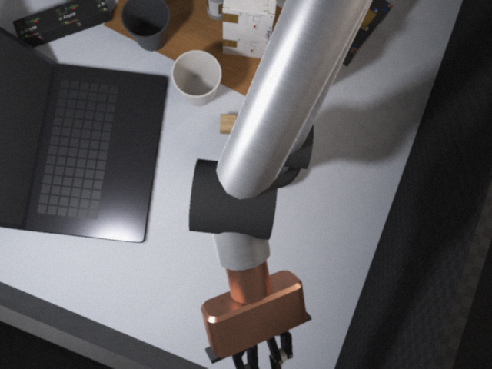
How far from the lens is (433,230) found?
0.663 metres

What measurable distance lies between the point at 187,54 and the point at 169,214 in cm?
30.0

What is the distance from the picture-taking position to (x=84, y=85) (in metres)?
0.908

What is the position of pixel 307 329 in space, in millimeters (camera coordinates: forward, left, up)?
(860, -113, -268)

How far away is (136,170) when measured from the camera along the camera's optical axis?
885mm

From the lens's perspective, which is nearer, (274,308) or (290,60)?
(290,60)

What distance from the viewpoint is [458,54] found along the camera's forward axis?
2.858 ft

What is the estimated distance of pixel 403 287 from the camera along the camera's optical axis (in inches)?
27.03

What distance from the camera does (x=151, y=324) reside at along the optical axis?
0.849 metres

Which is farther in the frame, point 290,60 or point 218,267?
point 218,267

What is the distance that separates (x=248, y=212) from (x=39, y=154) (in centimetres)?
58.6

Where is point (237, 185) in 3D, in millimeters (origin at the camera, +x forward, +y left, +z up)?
(447, 9, -1)

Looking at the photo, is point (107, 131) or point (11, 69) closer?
point (11, 69)

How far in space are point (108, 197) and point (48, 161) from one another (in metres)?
0.135

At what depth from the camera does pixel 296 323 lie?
0.551m

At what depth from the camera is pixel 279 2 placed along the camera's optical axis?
38.22 inches

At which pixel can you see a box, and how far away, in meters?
(61,21), 0.899 meters

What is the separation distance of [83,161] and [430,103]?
68.6 cm
